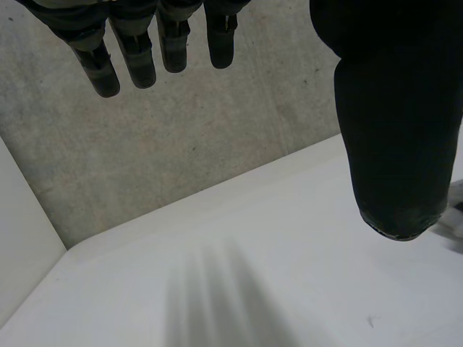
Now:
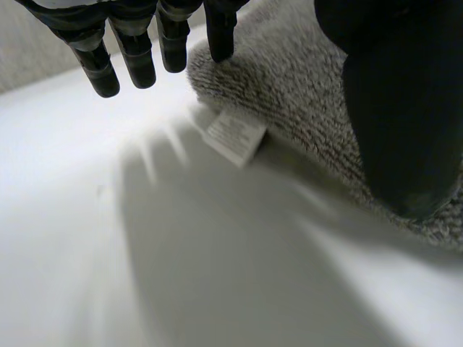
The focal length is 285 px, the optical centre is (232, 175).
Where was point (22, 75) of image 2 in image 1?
[176, 192]
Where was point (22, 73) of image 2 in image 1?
[176, 190]
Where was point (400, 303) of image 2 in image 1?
out of view
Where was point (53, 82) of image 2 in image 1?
[201, 197]
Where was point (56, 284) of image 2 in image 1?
out of view
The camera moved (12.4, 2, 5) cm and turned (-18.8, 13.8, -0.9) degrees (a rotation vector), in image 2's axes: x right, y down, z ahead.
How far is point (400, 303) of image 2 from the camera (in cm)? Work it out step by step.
In image 1: out of view, so can't triangulate
Depth by eye ≈ 19.9 cm
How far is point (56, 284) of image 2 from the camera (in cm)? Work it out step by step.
In image 1: out of view, so can't triangulate
Depth by eye ≈ 24.7 cm
